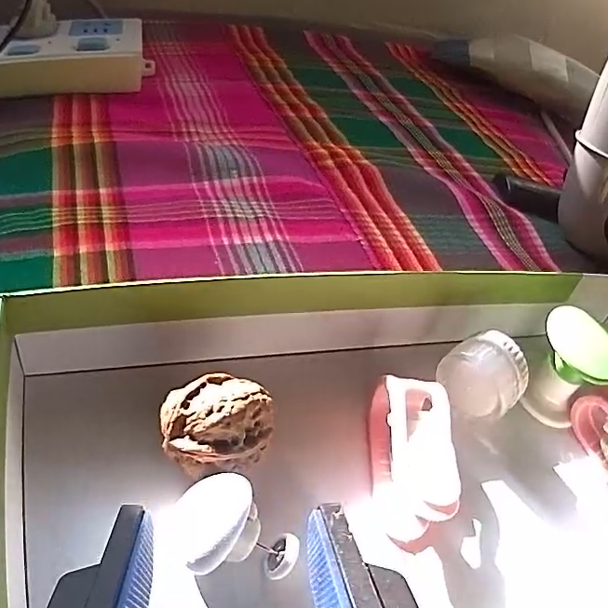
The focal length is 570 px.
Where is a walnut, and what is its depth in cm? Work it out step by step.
Position in the image: (217, 420)
Opposite edges: (162, 435), (273, 409)
Apparent span = √((273 - 162)² + (435 - 409)²) = 114 px
True span ≈ 2.9 cm
Distance = focal length × true span / apparent span = 570 × 2.9 / 114 = 14.5 cm
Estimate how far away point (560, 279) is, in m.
0.185
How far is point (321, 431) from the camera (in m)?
0.172
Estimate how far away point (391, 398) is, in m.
0.157
